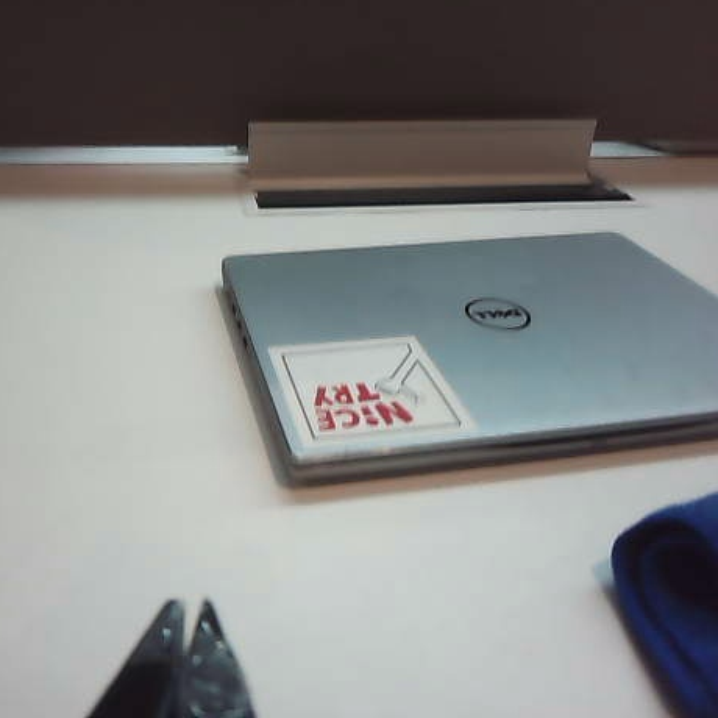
Distance from the fingertips to the white-and-red sticker: 295 millimeters.
The straight-line distance between the gripper tips and the thin silver-grey laptop is 326 millimeters.
To be level with the blue rag, the gripper must still advance 146 millimeters.
